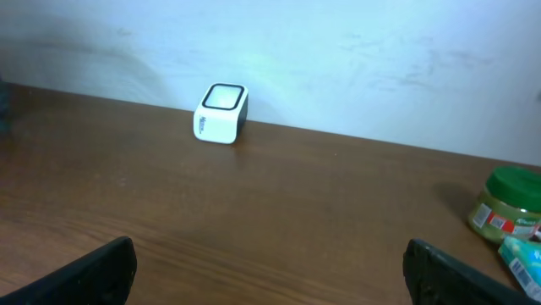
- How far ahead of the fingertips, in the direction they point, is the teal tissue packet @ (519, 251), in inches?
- 6.4 in
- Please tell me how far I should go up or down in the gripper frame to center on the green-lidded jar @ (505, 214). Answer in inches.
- down by 5.4 in
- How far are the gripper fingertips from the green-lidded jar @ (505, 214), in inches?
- 14.8 in
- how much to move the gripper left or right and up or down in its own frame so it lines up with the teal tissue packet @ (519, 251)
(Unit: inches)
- right by 11.1 in / down by 6.2 in
